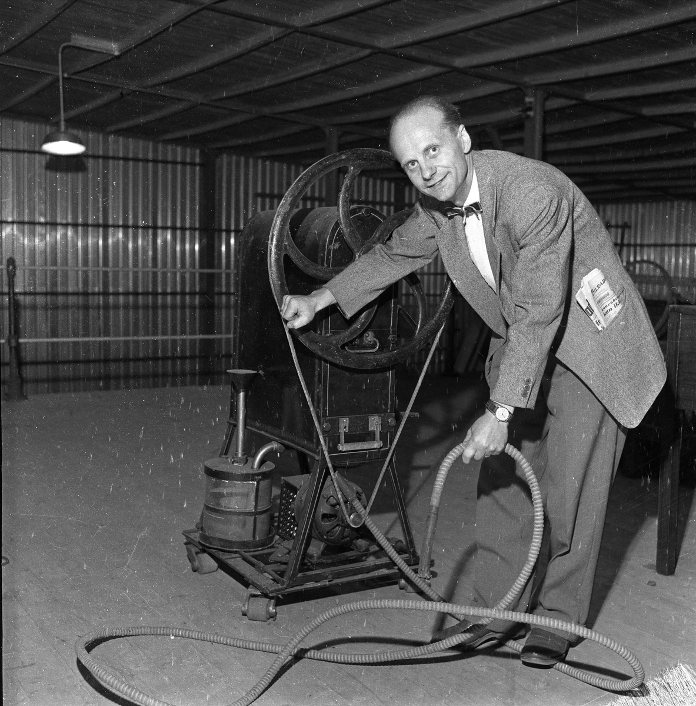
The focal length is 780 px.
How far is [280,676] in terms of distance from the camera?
2205 millimetres

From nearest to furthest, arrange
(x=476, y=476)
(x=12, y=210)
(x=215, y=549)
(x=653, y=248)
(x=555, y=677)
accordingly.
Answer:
(x=555, y=677) < (x=215, y=549) < (x=476, y=476) < (x=12, y=210) < (x=653, y=248)

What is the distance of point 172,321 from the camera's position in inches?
523

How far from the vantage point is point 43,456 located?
4938mm

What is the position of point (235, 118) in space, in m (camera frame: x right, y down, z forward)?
(-1.23, -2.56, 8.53)

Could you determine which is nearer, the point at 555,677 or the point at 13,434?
the point at 555,677

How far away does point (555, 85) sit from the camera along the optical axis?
275 inches

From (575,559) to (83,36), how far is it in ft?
18.0

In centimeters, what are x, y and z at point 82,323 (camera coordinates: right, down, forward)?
(-424, -48, 1248)

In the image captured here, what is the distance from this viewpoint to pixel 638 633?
2.55 meters

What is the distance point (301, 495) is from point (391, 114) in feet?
20.7

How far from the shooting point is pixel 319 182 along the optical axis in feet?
46.5

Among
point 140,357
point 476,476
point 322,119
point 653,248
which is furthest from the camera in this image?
point 653,248

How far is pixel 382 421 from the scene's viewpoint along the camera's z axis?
284cm

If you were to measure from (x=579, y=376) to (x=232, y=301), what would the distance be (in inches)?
475

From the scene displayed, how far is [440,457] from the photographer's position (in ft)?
17.5

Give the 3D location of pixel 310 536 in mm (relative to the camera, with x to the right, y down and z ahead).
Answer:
(-132, 654, 2783)

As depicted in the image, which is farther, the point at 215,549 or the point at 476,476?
the point at 476,476

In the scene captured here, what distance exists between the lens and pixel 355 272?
249 centimetres

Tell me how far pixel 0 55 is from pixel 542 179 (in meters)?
5.26

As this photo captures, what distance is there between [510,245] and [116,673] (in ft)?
5.29

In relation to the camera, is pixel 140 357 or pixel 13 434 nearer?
pixel 13 434

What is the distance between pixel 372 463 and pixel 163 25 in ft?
11.5
